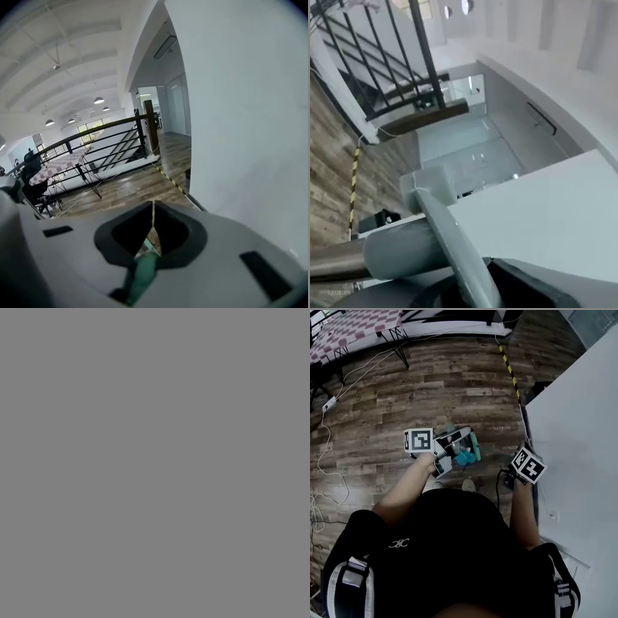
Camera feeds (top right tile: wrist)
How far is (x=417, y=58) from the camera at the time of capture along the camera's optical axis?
8.407 ft

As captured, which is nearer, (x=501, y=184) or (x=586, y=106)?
(x=501, y=184)

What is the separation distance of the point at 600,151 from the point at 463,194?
2.739 m

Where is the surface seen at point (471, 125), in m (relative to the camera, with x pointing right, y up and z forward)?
(0.221, 0.917, 4.763)

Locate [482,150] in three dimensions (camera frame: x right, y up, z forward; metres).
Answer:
(0.479, 0.099, 3.982)

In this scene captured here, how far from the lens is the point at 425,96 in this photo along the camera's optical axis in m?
1.667

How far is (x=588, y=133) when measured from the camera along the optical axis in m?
1.081

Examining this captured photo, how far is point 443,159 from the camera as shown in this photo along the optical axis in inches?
157.65

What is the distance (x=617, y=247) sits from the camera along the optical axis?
471mm

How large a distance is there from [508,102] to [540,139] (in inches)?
63.66

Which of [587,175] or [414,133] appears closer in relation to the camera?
[587,175]

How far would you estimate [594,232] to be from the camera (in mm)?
583

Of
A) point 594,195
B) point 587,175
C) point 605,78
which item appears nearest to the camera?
point 594,195

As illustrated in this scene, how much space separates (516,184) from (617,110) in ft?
5.759

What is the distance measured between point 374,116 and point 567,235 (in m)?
2.112

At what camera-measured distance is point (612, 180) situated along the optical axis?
2.536 ft

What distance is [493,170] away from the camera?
350.2cm

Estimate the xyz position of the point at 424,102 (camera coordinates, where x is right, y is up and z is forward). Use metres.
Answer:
(-1.404, 1.858, 5.299)

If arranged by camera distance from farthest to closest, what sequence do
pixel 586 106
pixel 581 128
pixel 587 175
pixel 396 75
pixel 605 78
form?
pixel 396 75
pixel 605 78
pixel 586 106
pixel 581 128
pixel 587 175

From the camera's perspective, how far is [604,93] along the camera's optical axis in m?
1.541

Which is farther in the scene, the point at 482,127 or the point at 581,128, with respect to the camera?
the point at 482,127

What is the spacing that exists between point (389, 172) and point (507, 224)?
72.97 inches

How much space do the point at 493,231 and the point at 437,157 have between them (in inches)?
136.65
